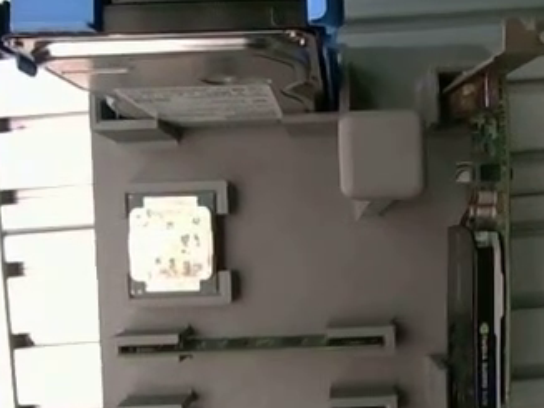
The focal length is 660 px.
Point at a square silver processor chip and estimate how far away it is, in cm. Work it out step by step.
Pixel: (170, 227)
Opposite edges: (172, 195), (172, 292)
Size in pixels = 292 − 195 = 97 px
Actual size ≈ 5.1 cm
Depth = focal length × actual size ÷ size in pixels = 660 × 5.1 ÷ 97 = 34.7 cm
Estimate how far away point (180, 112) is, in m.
0.308
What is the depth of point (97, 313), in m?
0.363
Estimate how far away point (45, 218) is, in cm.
36.3
